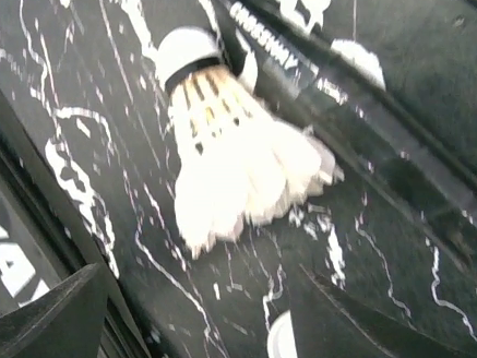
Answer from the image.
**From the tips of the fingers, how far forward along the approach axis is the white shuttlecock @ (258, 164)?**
0.030 m

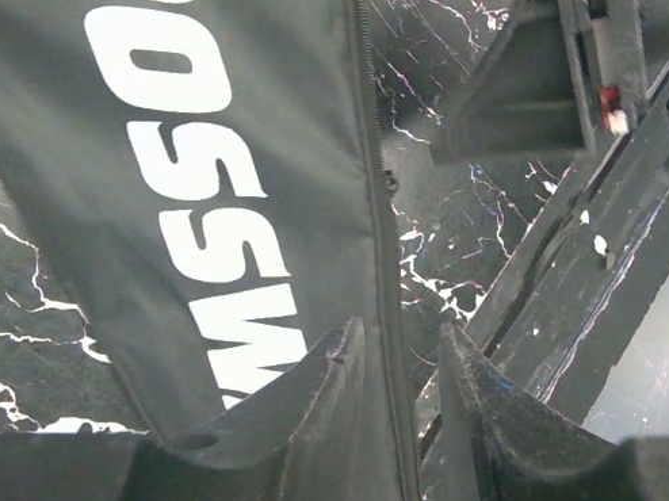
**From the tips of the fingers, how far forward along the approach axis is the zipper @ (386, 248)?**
0.146 m

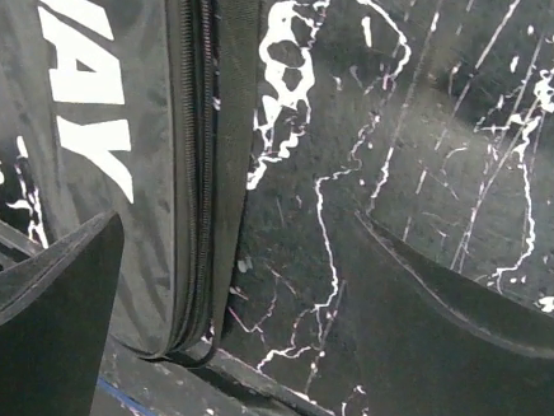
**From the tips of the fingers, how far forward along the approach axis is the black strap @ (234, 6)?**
0.114 m

